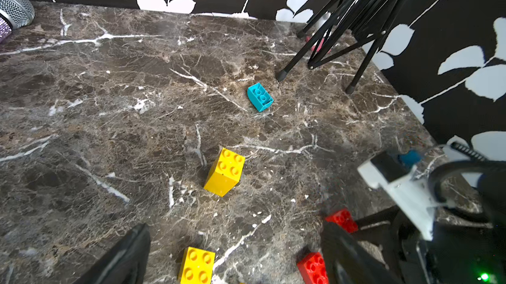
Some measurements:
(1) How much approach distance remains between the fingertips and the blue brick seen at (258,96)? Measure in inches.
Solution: ~12.4 inches
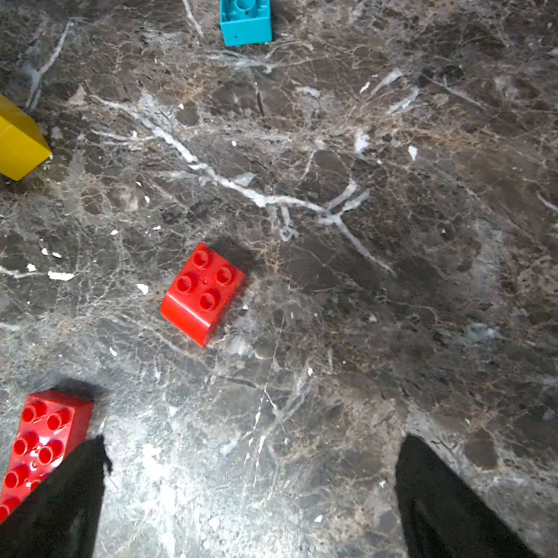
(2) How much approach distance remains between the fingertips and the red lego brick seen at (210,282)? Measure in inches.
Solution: ~4.5 inches
